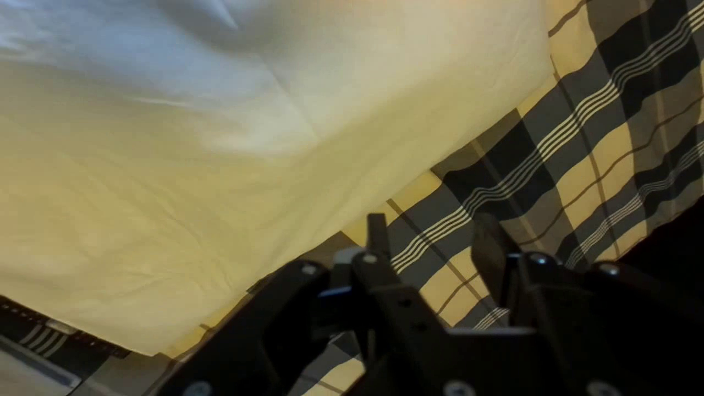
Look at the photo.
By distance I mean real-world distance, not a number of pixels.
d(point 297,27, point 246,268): 10.7 inches
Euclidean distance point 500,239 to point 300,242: 14.0 inches
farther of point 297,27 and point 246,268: point 246,268
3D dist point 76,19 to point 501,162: 21.4 inches
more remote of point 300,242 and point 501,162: point 501,162
